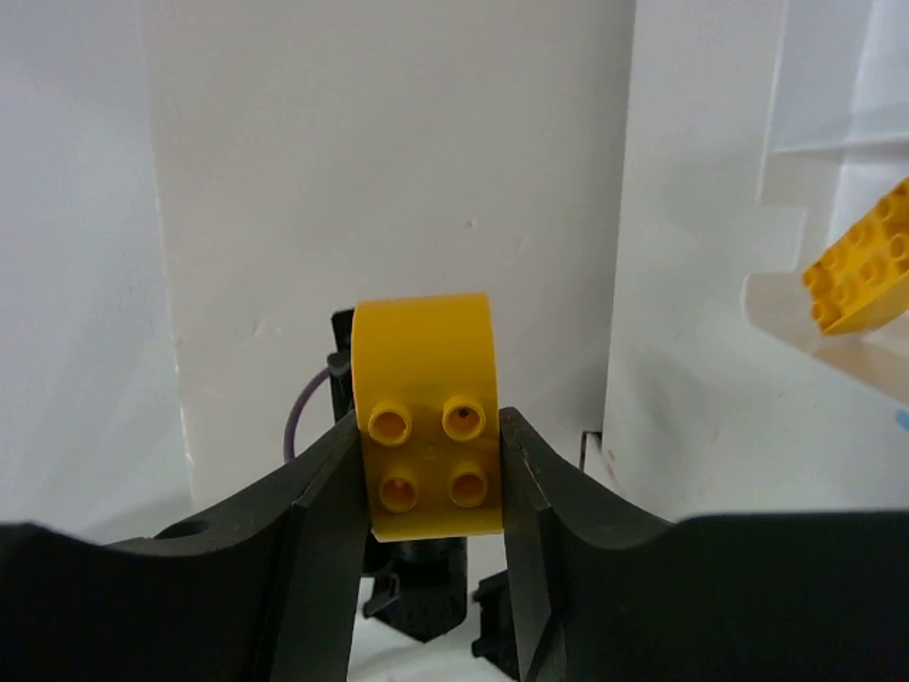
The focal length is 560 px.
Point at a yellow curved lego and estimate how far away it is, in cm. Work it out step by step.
Location: (423, 354)
Endpoints: (418, 299), (436, 537)
Size in the image = √((436 − 418)² + (537 − 299)²) = 239 px
Actual size ≈ 5.5 cm
Distance = focal length × actual size / size in the image = 560 × 5.5 / 239 = 12.9 cm
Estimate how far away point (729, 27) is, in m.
0.364
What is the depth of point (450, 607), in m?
0.404
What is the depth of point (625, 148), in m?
0.600
